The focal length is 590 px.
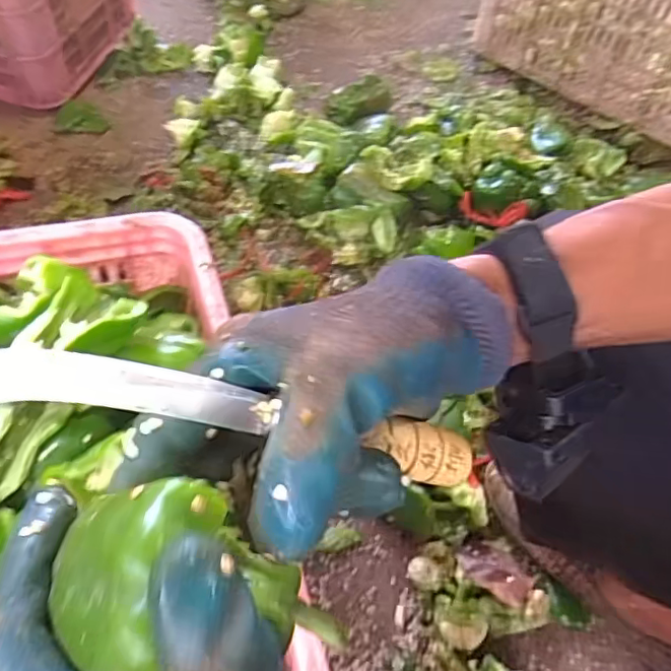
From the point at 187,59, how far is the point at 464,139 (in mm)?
544

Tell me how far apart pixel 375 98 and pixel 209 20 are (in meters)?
0.466

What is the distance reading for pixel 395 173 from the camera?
0.883 meters

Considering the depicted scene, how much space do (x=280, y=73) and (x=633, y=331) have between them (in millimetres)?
945

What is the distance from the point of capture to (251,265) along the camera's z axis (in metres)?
0.836

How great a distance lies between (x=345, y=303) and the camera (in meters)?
0.225

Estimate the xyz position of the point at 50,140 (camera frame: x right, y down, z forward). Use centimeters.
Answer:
(-48.4, -33.2, 91.7)

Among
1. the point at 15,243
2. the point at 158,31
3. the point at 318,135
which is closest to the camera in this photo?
the point at 15,243

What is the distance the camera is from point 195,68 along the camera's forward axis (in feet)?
3.448

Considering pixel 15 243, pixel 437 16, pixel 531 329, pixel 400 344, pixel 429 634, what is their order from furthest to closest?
pixel 437 16 > pixel 429 634 > pixel 15 243 > pixel 531 329 > pixel 400 344

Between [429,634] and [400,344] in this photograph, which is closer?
[400,344]

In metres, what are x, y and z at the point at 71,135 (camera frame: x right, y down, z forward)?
(-0.450, -0.343, 0.925)

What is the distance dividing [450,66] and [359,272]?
60.7 centimetres

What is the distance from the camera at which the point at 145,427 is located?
0.675 feet

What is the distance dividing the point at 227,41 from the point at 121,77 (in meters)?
0.219

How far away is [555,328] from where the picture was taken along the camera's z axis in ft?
0.860

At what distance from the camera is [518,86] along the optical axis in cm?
115.3

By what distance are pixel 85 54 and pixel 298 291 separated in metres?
0.609

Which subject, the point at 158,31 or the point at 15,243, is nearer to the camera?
the point at 15,243

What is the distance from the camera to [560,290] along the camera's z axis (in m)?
0.260

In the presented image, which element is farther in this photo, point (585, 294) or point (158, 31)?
point (158, 31)

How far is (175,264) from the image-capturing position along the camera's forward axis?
1.742 feet

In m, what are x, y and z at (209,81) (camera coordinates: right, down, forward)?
(-0.243, -0.488, 1.056)
